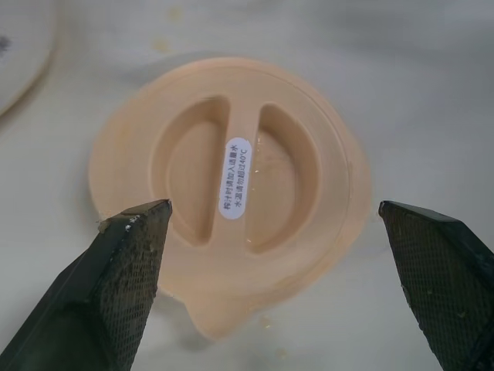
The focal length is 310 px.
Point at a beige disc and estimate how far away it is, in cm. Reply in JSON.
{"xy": [261, 170], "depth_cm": 17.0}
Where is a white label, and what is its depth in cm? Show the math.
Position in the image: (234, 187)
Endpoints: (230, 219), (240, 138)
Apparent size = √((240 - 230)² + (219 - 138)²) = 82 px
Actual size ≈ 4.0 cm
Distance = focal length × actual size / apparent size = 310 × 4.0 / 82 = 15.1 cm
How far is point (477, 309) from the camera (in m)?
0.060
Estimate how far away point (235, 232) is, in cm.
14.0
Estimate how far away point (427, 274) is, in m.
0.076
